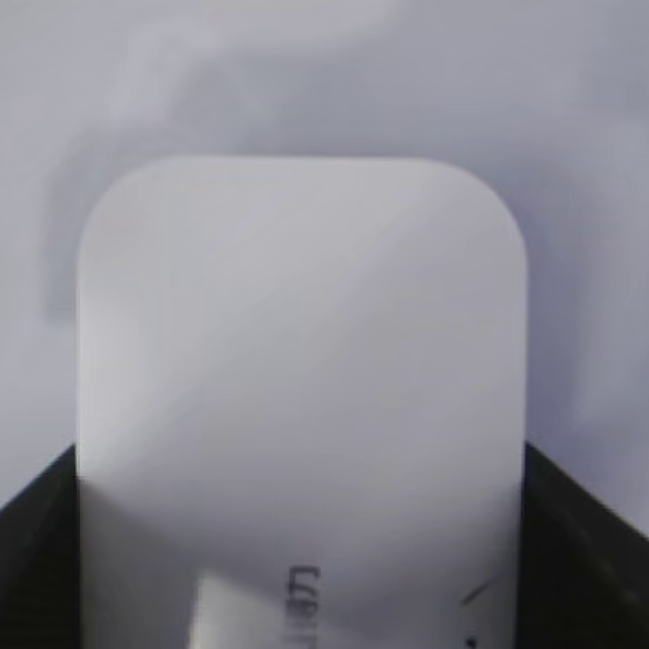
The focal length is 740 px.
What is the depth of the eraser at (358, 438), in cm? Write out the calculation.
Actual span ~ 6.1 cm
Edges: (77, 438), (523, 438)
Span in the image = 523 - 77 = 446 px
Depth = focal length * actual span / span in the image = 740 * 6.1 / 446 = 10.1 cm
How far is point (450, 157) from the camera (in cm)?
12.6
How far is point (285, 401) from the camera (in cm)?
10.0
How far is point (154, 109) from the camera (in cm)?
12.4
